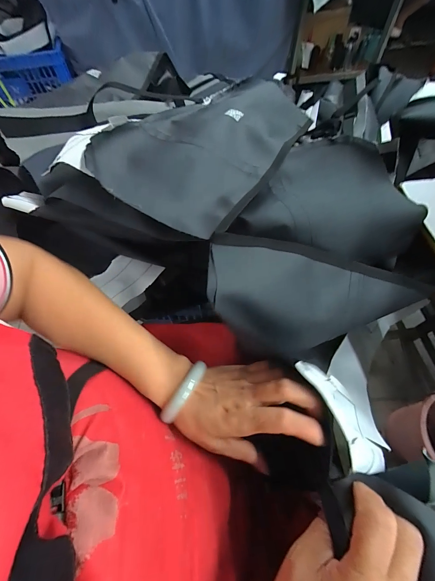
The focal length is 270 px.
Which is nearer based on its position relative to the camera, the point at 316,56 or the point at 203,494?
the point at 203,494

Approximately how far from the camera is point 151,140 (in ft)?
1.282

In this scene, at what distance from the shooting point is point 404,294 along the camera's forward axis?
33.2 cm

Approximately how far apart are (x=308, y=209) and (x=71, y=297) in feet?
1.096

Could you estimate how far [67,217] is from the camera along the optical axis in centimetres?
35.6

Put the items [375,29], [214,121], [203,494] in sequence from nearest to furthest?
[203,494] → [214,121] → [375,29]

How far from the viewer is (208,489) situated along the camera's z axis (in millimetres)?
259

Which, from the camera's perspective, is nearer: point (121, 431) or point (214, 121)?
point (121, 431)

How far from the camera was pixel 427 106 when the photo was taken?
0.518 m

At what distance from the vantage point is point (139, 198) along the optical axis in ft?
1.021

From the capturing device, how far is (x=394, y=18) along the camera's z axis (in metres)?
1.431

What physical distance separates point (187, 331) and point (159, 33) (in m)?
1.576

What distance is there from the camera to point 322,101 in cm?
82.7

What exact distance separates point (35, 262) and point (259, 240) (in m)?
0.241

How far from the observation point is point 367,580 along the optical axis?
14.8 cm

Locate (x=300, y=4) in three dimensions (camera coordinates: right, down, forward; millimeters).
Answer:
(404, -1385, 1293)

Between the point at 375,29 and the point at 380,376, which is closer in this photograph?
the point at 380,376

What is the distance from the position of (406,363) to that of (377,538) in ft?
3.192

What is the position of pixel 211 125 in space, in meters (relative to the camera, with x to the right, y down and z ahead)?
(-0.009, -0.260, 0.422)

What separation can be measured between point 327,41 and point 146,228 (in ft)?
6.896

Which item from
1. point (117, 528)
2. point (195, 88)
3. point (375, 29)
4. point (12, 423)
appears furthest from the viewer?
point (375, 29)

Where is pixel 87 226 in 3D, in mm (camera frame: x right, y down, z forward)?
(-181, -90, 371)
